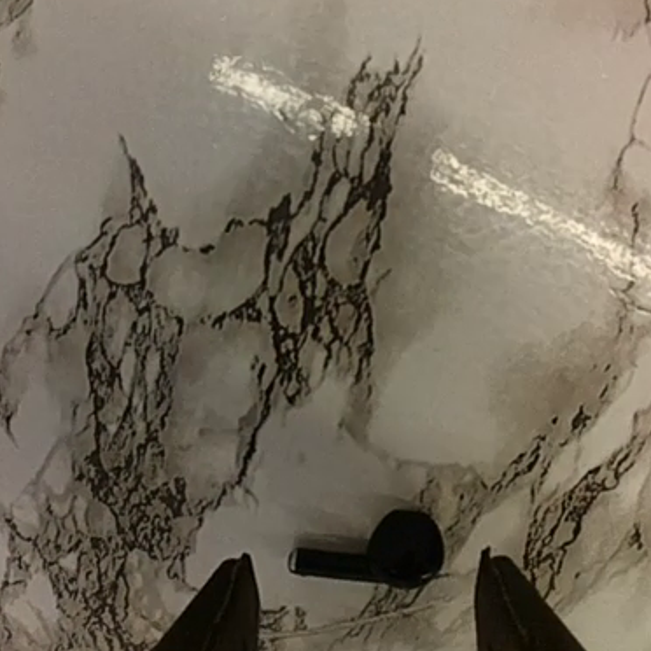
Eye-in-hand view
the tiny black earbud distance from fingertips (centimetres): 2
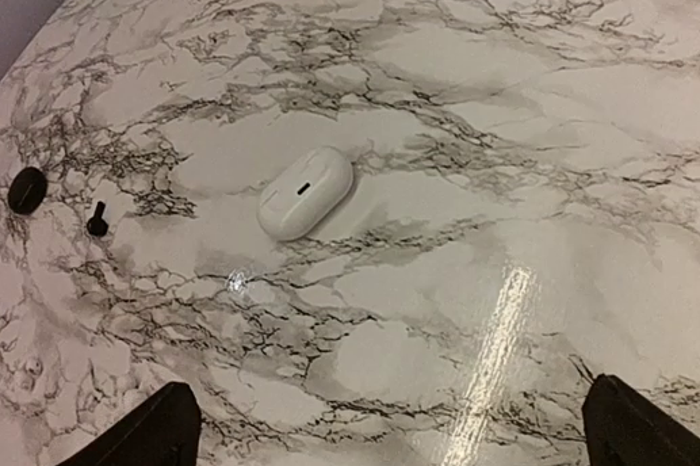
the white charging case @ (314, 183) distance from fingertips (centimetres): 19
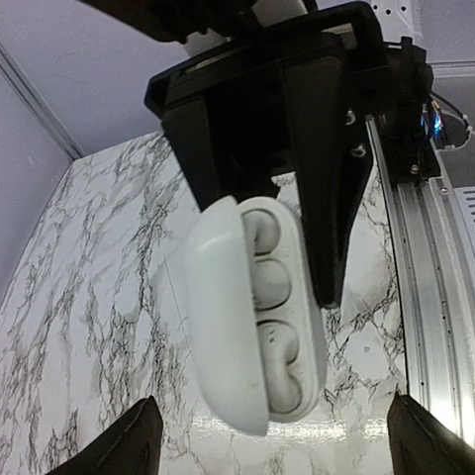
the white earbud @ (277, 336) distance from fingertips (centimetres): 3
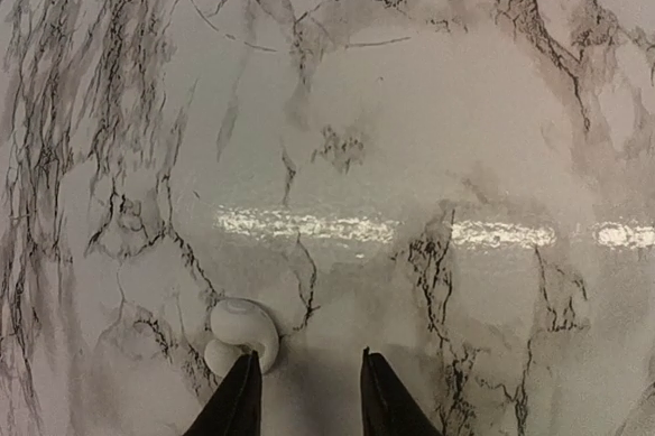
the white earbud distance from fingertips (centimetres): 3
